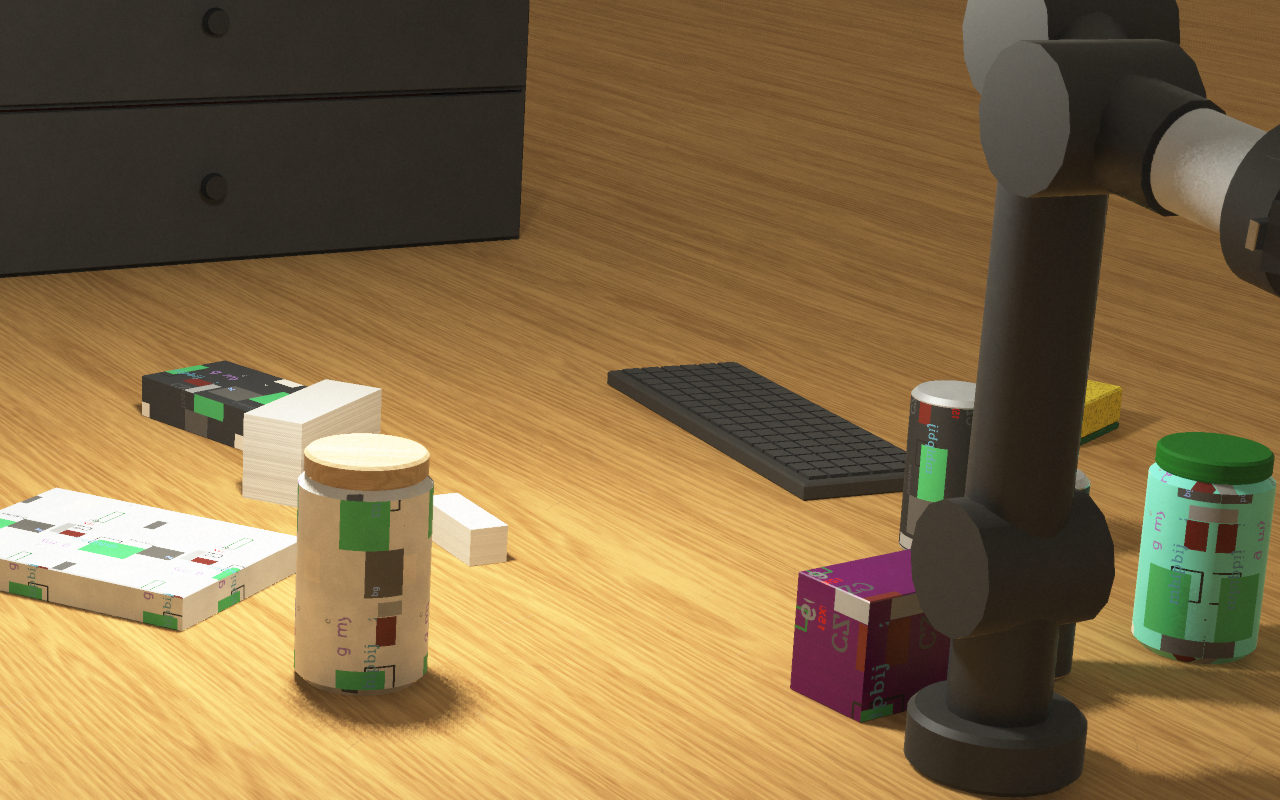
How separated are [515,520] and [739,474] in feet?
0.75

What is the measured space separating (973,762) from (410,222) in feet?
4.85

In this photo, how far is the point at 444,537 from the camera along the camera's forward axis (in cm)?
187.2

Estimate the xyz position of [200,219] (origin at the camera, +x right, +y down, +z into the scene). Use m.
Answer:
(-0.451, -0.185, 2.711)

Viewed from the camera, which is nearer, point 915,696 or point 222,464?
point 915,696

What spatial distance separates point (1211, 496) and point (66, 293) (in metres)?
1.28

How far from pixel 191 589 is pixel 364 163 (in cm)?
116.8

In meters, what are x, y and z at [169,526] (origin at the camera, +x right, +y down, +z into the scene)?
(-0.323, 0.087, 1.815)

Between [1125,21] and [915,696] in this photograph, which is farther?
[915,696]

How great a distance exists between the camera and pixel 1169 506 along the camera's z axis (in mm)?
1713

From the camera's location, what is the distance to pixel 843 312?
2678 mm

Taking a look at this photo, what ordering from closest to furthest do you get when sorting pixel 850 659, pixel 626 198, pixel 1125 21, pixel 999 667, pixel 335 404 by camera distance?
pixel 1125 21 < pixel 999 667 < pixel 850 659 < pixel 335 404 < pixel 626 198

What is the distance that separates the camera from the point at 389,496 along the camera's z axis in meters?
1.56

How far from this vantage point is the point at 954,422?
1874mm

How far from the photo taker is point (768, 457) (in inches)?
82.59

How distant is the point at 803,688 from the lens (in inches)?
64.36

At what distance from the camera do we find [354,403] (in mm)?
2002
